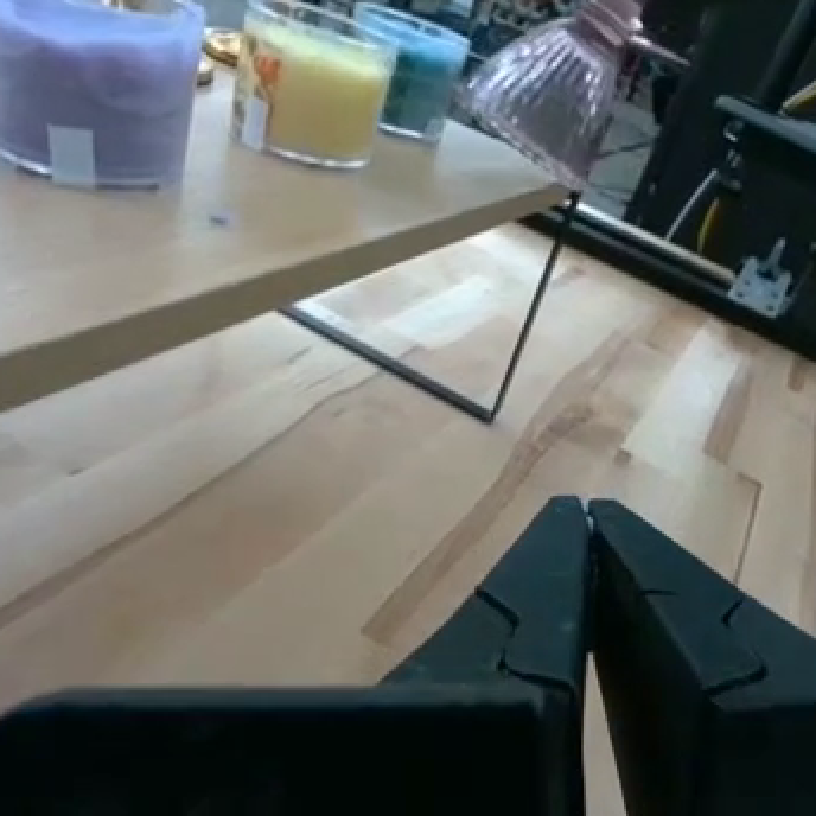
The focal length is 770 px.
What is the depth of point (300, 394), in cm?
36.2
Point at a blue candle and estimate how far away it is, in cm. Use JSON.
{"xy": [432, 48], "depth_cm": 32.0}
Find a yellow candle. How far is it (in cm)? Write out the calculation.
Location: (311, 84)
Opposite edges: (240, 66), (380, 102)
Span in pixels = sqrt((380 - 240)^2 + (102 - 66)^2) = 145 px
True span: about 4.6 cm
Depth = focal length * true span / span in pixels = 770 * 4.6 / 145 = 24.4 cm
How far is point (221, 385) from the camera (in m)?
0.341
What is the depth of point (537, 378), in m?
0.513
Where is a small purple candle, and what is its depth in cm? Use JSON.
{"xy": [86, 67], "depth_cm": 17.9}
